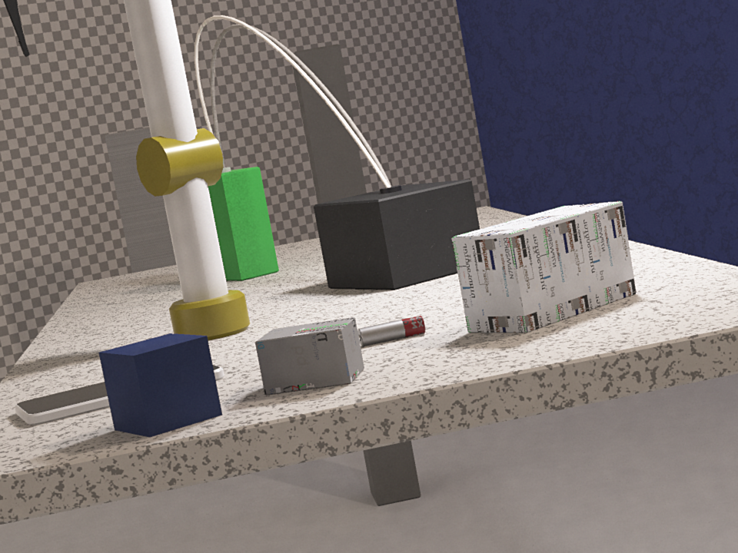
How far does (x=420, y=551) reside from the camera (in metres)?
2.880

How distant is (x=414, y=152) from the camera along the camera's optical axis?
218.35 inches

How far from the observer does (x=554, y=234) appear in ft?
3.420

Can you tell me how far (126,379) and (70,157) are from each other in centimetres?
392.8

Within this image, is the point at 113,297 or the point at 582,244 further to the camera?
the point at 113,297

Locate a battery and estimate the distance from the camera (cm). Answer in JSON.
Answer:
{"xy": [391, 331], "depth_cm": 108.5}

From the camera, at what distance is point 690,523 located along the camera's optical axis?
9.046 feet

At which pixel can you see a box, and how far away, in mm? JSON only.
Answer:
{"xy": [310, 356], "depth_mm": 952}

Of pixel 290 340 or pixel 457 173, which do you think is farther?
pixel 457 173

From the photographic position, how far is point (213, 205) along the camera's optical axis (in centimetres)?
172.3

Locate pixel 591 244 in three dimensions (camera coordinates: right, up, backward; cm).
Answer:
(16.6, 2.4, -106.9)

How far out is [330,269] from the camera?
146.6 cm

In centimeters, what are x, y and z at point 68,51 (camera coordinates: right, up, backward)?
(-98.8, 74.3, -471.5)

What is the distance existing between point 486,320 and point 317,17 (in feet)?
14.316

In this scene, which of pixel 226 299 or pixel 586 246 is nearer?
pixel 586 246

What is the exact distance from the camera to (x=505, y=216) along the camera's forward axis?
6.313ft

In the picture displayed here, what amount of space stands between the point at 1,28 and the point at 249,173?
312.5cm

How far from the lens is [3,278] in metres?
4.579

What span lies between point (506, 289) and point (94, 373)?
375 mm
